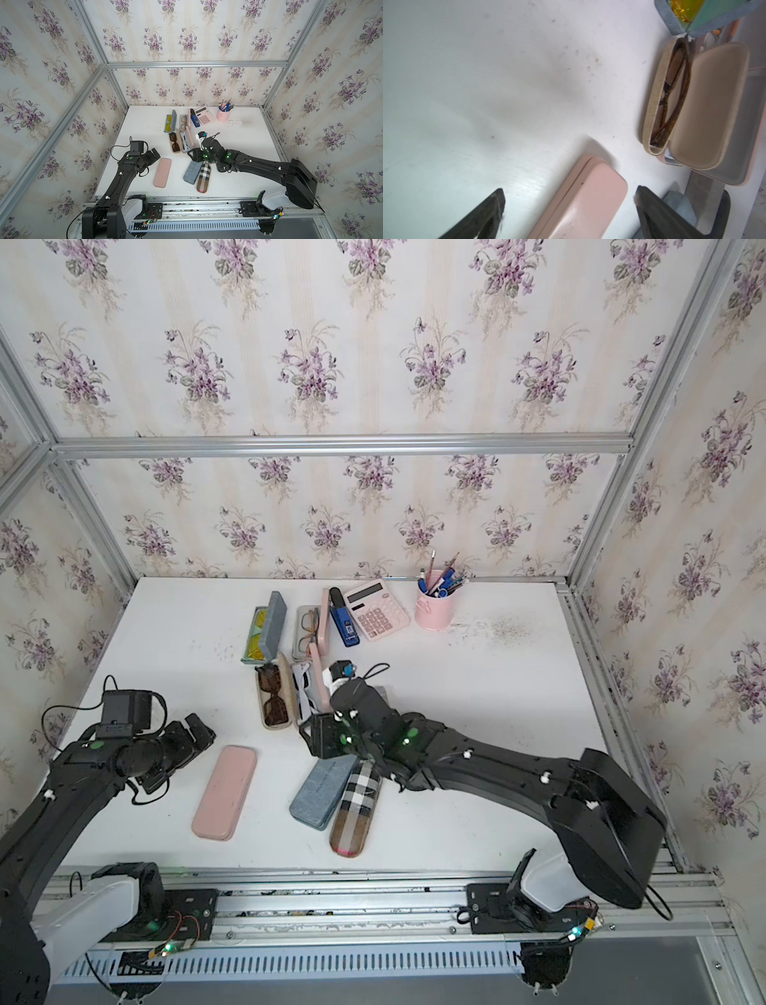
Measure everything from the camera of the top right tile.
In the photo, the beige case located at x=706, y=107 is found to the right of the gripper.
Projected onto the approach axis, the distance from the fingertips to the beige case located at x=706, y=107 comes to 10 centimetres.
